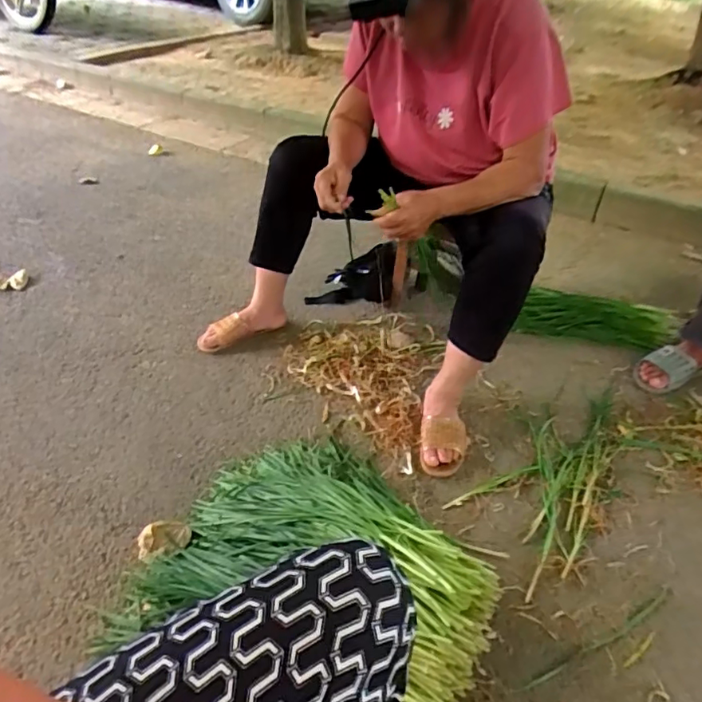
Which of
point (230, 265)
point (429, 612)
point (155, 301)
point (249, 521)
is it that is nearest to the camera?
point (429, 612)

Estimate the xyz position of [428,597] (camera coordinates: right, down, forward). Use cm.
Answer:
(10.2, 32.5, 70.9)

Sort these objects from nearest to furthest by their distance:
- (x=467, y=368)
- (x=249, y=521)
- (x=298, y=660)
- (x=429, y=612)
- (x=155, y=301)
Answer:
(x=298, y=660) < (x=429, y=612) < (x=249, y=521) < (x=467, y=368) < (x=155, y=301)

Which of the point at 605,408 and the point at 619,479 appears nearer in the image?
the point at 619,479

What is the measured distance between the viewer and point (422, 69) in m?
0.984

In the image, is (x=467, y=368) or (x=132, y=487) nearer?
(x=132, y=487)

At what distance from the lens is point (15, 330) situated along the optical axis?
1344mm

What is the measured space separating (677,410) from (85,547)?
123.6 centimetres

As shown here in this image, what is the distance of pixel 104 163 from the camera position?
2315 mm

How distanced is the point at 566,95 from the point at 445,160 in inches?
10.11

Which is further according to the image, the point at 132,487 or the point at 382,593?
the point at 132,487

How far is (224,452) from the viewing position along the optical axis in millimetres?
1055

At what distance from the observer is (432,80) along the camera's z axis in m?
1.009

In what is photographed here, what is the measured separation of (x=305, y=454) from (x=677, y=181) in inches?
81.98

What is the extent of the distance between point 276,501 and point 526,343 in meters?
0.825

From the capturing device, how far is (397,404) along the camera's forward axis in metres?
1.182

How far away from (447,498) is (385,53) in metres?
0.869

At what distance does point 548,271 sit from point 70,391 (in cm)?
137.8

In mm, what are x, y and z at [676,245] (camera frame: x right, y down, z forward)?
(1156, -376, 1917)

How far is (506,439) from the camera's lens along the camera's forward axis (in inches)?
44.64

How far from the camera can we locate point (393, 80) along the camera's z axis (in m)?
1.076

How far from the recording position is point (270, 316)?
1.306 metres

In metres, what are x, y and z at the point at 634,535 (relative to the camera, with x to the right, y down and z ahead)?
(0.511, 0.333, 0.972)
